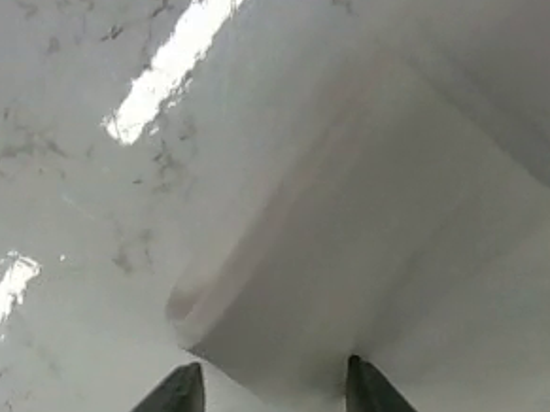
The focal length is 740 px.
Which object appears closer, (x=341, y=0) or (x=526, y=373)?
(x=341, y=0)

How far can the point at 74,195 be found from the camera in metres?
0.147

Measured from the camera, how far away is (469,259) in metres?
0.137

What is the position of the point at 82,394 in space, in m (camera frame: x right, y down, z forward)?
(-0.044, 0.043, 0.167)

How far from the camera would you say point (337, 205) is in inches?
5.39

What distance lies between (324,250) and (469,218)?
0.027 meters

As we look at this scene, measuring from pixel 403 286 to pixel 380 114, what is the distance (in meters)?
0.034

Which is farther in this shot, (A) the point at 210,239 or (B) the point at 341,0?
(A) the point at 210,239

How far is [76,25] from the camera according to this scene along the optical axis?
13.4 cm

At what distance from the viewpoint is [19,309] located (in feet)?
0.528

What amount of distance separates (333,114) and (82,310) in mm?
70

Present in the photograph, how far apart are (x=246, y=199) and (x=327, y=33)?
0.034 m

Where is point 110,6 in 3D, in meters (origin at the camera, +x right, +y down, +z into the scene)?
(-0.028, -0.034, 0.131)

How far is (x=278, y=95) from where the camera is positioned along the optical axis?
131 mm

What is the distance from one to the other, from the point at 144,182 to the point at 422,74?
5.5 cm

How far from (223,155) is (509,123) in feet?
0.164

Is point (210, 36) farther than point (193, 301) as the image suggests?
No

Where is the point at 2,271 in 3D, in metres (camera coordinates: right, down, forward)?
(-0.058, 0.014, 0.158)

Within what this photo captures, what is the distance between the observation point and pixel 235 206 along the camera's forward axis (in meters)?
0.141

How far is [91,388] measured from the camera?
0.166 m

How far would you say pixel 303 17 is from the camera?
126 millimetres
